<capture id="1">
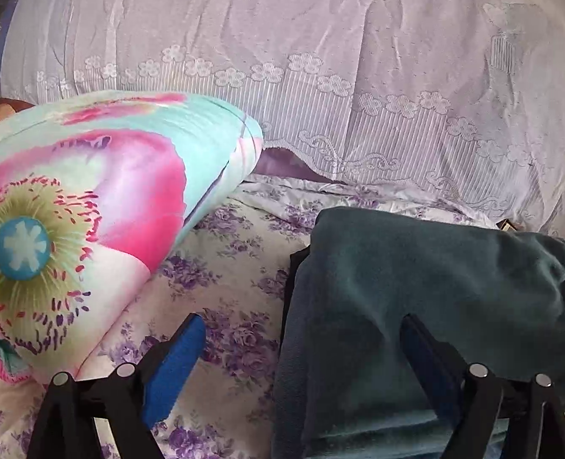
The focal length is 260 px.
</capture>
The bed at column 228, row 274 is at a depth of 246 millimeters.
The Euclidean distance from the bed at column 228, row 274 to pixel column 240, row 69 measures 324 millimeters.
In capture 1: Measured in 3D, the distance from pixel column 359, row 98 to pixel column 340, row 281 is 338 millimeters.
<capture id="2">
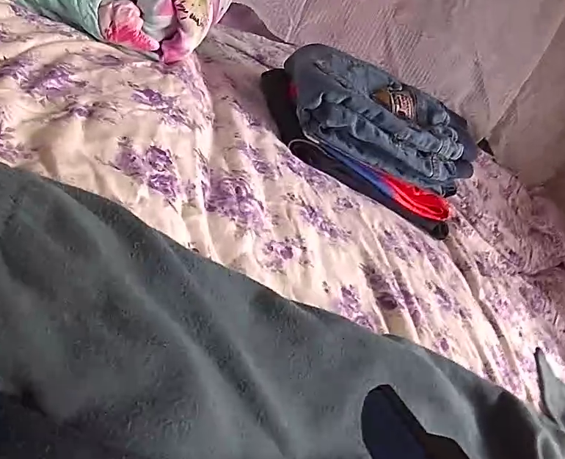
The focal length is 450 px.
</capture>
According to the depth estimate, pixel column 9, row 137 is 186 millimeters from the camera.
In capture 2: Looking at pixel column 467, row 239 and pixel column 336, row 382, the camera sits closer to pixel column 336, row 382.
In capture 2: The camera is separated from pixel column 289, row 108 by 540 millimeters.
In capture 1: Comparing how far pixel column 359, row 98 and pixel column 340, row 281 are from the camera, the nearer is pixel column 340, row 281.
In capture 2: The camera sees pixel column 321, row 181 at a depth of 443 millimeters.
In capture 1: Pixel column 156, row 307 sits 184 millimeters from the camera.
